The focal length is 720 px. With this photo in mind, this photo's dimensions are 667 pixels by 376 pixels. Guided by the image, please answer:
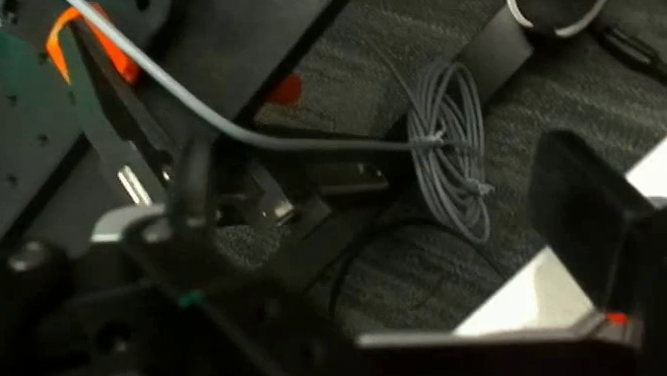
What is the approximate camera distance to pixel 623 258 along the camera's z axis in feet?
0.45

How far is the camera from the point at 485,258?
1.08m

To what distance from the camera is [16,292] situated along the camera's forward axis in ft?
0.33

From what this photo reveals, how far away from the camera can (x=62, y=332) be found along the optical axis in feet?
0.36

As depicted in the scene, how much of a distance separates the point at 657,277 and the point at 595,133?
38.18 inches

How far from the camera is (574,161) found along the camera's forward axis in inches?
6.12

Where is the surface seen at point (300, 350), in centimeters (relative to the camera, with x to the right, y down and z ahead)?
(-0.4, 1.9, 8.4)

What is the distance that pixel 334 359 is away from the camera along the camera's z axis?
8.2 centimetres

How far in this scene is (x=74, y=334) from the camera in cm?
11.3

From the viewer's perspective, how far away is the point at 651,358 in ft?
0.28

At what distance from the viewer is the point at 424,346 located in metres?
0.10

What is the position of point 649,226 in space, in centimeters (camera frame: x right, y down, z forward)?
(5.4, 0.6, 12.9)

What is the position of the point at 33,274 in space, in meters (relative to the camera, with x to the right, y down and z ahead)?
(-0.044, 0.013, 0.105)
